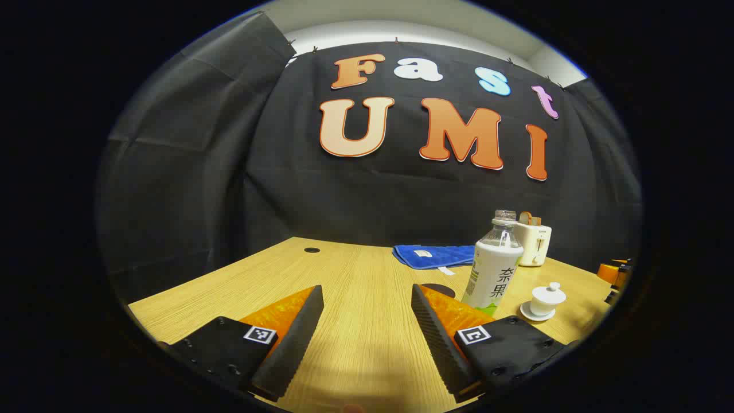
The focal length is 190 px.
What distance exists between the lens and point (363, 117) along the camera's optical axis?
679 mm

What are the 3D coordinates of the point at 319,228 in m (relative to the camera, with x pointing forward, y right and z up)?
(0.719, -0.198, -0.082)

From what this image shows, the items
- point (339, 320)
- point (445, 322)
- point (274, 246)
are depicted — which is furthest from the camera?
point (274, 246)

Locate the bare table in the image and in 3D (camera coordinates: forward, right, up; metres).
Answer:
[355, 269], at (0.474, -0.033, -0.182)

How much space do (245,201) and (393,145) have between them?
0.69 metres

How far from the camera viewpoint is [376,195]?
696 millimetres

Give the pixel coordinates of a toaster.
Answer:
[533,244]

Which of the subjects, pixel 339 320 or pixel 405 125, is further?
pixel 405 125

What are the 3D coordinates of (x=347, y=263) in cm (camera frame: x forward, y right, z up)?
(51.9, -6.2, -17.5)

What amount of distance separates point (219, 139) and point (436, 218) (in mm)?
953

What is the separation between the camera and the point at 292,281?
36.1 cm

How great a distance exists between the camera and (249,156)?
2.223ft

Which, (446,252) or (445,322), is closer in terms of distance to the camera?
(445,322)

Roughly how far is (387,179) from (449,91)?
0.56m

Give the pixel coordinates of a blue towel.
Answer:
(436,255)

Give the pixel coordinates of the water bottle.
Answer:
(495, 263)

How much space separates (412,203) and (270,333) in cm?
66.8

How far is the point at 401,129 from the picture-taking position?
0.66m

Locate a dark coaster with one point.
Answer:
(438, 288)

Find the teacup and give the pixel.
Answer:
[547, 302]

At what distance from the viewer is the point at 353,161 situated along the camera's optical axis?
2.276ft

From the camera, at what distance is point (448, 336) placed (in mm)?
69

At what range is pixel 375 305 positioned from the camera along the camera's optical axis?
0.30 meters
